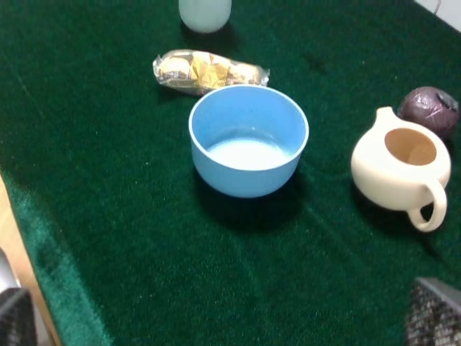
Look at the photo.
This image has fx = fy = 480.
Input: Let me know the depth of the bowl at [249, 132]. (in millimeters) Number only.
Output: 523
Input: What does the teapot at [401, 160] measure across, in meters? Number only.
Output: 0.090
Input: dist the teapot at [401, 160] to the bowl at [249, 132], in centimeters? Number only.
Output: 15.5
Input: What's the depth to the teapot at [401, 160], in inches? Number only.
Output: 18.7
